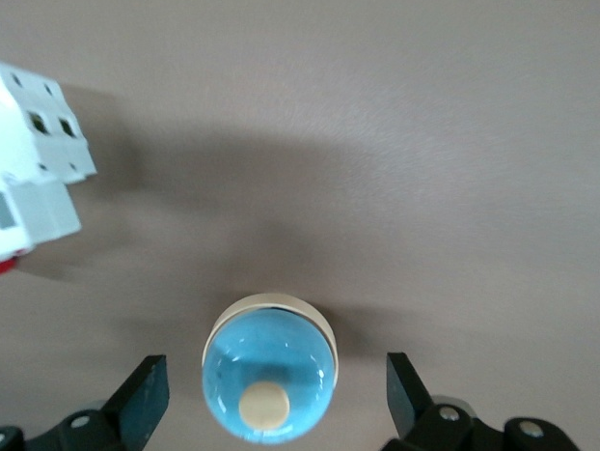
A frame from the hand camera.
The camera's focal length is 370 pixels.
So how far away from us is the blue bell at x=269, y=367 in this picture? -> 14.4 centimeters
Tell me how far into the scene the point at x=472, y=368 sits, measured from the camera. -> 18.6 centimeters
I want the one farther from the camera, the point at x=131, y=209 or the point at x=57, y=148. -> The point at x=131, y=209
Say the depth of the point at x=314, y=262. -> 17.8 centimeters
